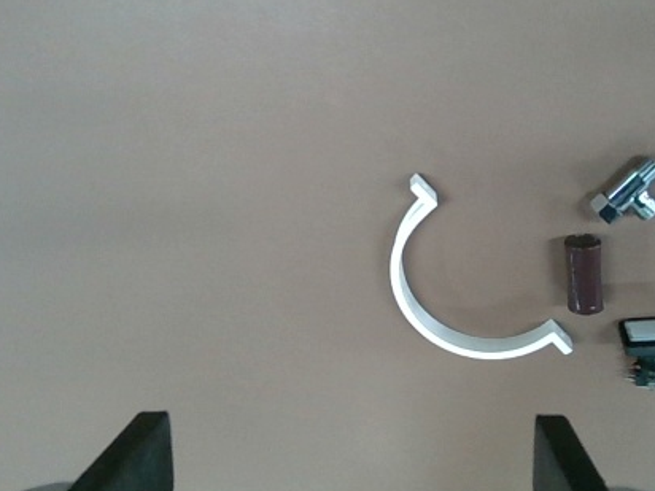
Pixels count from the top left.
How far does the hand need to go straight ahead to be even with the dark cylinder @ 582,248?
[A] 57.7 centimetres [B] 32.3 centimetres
[B]
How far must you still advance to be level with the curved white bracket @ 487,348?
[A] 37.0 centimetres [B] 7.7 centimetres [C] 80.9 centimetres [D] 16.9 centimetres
[A]
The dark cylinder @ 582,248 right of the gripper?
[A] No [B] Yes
[B]
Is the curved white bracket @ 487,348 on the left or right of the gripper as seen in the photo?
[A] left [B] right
[B]
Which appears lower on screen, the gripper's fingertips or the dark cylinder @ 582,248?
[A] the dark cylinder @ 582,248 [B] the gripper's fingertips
[B]
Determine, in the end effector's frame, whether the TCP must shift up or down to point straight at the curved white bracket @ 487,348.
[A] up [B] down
[B]
